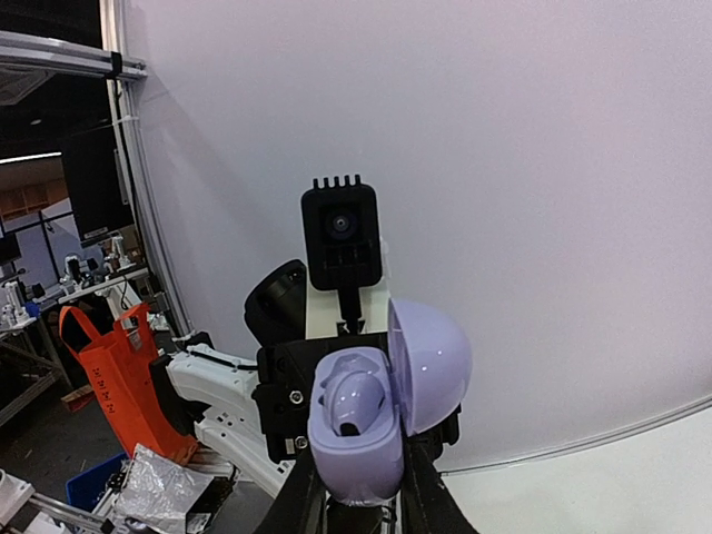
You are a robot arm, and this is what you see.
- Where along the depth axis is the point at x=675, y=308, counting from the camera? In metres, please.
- Close to 0.487 metres.
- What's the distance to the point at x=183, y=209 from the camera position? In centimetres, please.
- That's 53.1 centimetres.
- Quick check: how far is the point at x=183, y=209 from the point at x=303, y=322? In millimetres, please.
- Looks like 378 millimetres.
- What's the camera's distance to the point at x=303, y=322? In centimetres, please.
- About 25.5 centimetres from the camera.
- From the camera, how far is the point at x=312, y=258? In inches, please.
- I'd estimate 7.1 inches.
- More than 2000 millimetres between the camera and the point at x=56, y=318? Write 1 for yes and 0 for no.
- 1
